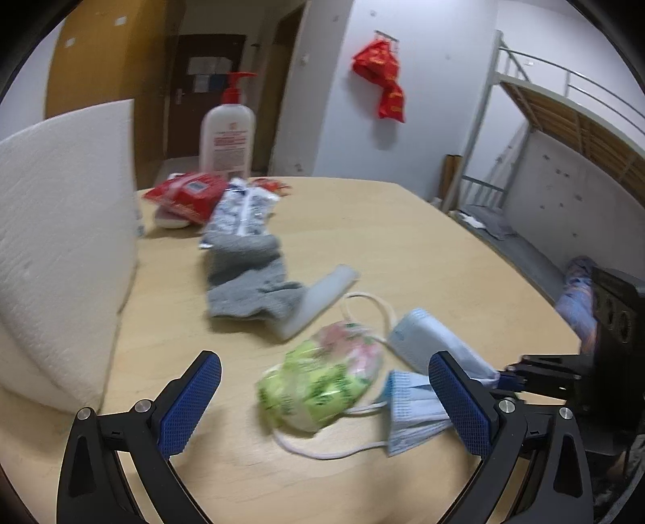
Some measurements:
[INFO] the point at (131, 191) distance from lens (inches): 6.3
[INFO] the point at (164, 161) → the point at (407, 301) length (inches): 155.1
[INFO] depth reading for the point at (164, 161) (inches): 109.5
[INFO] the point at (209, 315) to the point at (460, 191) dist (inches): 92.7
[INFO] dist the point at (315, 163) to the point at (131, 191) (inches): 60.4
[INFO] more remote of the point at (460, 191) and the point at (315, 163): point at (460, 191)
